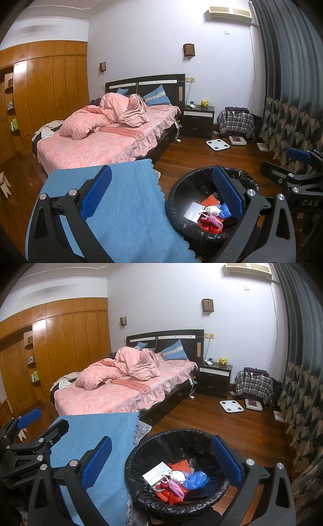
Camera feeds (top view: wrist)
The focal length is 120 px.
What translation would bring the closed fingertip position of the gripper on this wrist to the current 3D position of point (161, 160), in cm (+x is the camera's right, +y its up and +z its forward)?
(-0.4, -29.4, 132.8)

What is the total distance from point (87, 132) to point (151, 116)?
0.838 metres

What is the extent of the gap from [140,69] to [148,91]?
529 millimetres

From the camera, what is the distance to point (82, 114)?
44.13 inches

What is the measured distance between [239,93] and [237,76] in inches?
11.23

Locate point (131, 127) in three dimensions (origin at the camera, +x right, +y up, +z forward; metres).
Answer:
(-0.313, 0.056, 1.229)

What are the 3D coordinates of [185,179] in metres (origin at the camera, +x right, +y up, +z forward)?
(0.090, -0.179, 0.457)

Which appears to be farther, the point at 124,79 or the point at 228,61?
the point at 124,79

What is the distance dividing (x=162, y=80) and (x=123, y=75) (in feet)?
3.239

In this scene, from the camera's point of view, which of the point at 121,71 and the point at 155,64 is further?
the point at 121,71

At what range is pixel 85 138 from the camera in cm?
99.2

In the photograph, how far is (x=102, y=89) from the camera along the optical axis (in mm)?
2873

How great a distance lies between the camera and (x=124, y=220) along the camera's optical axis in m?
0.300

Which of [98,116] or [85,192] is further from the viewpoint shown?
[98,116]

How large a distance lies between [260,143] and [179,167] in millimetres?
1443

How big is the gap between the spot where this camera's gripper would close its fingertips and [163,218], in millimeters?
291

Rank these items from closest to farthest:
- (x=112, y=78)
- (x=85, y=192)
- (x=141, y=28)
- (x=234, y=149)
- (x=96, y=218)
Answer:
(x=85, y=192)
(x=96, y=218)
(x=234, y=149)
(x=141, y=28)
(x=112, y=78)

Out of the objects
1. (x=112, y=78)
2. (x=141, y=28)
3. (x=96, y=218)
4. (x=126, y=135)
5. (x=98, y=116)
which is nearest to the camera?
(x=96, y=218)

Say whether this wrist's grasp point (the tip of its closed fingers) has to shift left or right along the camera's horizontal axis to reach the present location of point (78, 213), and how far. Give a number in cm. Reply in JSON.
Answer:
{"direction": "left", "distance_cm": 5.0}

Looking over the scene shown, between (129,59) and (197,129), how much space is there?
2.052 m

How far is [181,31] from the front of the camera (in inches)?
67.73

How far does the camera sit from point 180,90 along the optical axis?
2103mm

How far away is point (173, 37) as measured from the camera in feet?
5.956

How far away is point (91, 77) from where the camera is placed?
9.475 ft

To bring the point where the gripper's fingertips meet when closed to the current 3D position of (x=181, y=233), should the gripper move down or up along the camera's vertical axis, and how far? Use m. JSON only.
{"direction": "down", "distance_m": 0.249}

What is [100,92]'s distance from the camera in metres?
2.919

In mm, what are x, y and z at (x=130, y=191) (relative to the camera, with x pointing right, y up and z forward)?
(-122, -217, 422)
